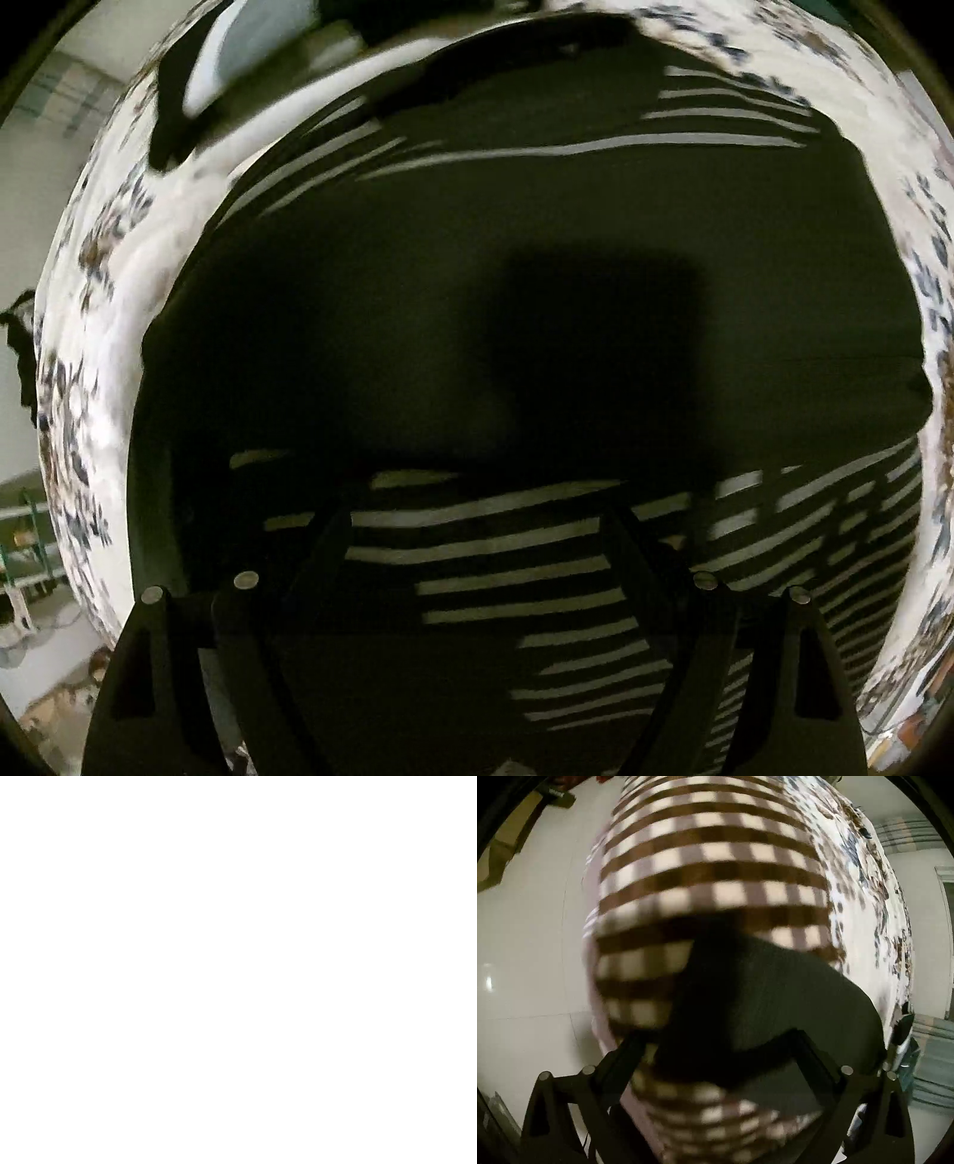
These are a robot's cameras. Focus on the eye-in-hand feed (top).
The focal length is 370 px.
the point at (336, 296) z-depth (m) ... 0.164
